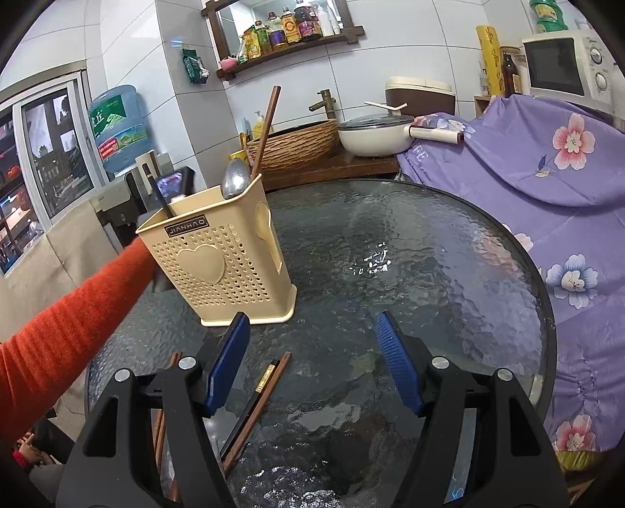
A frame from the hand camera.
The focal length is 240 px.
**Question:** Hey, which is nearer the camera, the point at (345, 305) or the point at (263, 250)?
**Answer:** The point at (263, 250)

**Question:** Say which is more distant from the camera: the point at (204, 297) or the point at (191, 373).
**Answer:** The point at (204, 297)

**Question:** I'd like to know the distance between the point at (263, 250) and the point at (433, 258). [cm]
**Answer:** 22.3 centimeters

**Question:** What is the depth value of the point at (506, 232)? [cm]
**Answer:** 28.9 centimeters

